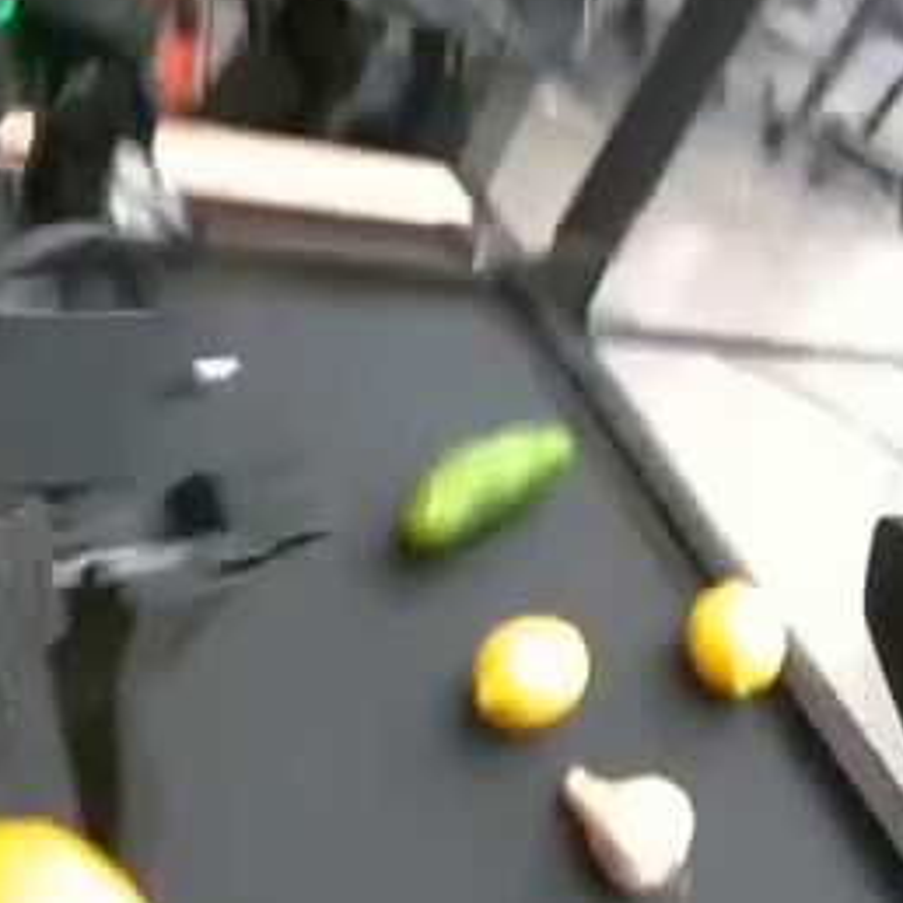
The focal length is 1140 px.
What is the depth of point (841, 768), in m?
0.632
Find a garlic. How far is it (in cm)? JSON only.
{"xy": [635, 810], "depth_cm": 53.1}
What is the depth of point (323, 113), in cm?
240.8
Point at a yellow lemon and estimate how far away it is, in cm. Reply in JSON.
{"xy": [526, 680], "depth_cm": 56.4}
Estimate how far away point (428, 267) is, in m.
0.899
